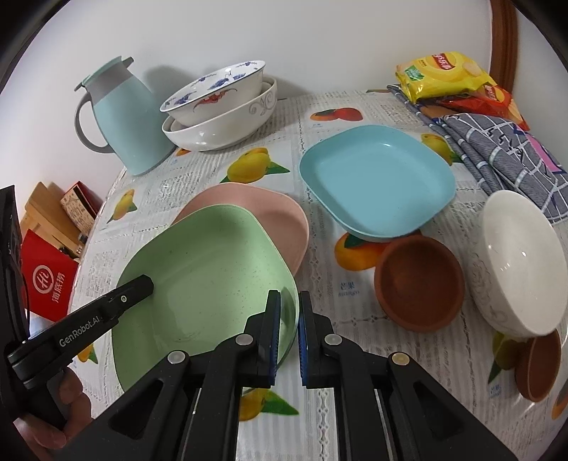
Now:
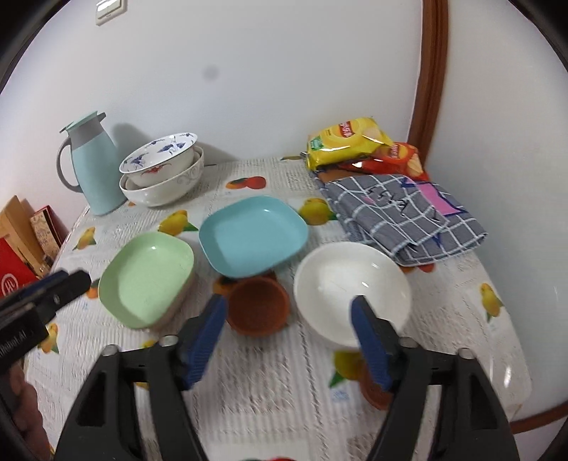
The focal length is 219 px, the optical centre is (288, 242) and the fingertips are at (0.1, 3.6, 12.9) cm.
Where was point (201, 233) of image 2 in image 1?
[301, 174]
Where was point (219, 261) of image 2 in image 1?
[341, 214]
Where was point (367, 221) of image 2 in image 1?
[508, 168]
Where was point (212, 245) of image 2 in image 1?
[321, 191]
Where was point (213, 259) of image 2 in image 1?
[332, 210]
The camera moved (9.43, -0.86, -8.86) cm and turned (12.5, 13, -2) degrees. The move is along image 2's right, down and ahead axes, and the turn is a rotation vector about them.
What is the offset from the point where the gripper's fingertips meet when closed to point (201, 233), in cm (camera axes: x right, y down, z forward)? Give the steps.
Same point in image 1: (301, 174)
Lens distortion: too large to triangulate
Depth ≈ 30.1 cm
Right of the camera ≈ -12.6 cm
Down from the camera ≈ -1.2 cm
Offset = (right, down, depth) - fingertips = (-12.6, -1.2, 30.1) - (0.1, 3.6, 12.9) = (-12.7, -4.8, 17.2) cm
Between the fingers? no
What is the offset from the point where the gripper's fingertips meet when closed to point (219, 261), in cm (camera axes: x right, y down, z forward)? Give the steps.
Same point in image 1: (341, 214)
Lens distortion: small
Corrected for the turn = (341, 214) rotated by (-12.5, -13, 2) degrees = (290, 263)
Parallax in x = 290 - 219 = 71 px
Pixels from centre = 290 - 288 = 2 px
Depth = (focal length * move right - pixels from centre * move ahead) / parallax = (219 * 9.43 - 2 * (-8.86)) / 71 = (2065.17 - (-17.72)) / 71 = 2082.89 / 71 = 29.3 cm
Right of the camera ≈ -9.5 cm
Down from the camera ≈ 2.8 cm
Offset = (right, down, depth) - fingertips = (-9.5, 2.8, 29.3) - (0.1, 3.6, 12.9) = (-9.6, -0.8, 16.4) cm
Between the fingers? no
